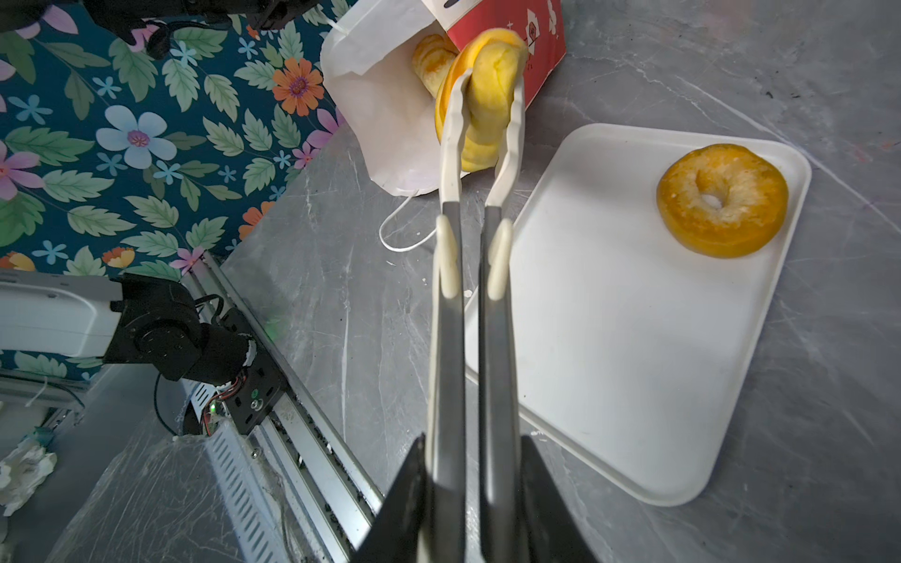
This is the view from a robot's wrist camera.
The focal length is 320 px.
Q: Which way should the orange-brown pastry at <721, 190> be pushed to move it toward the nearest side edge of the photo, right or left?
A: Right.
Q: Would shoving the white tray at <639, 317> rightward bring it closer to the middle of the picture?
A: No.
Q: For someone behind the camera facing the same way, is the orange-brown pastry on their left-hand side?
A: No.
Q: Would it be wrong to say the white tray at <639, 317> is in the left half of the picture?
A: Yes.
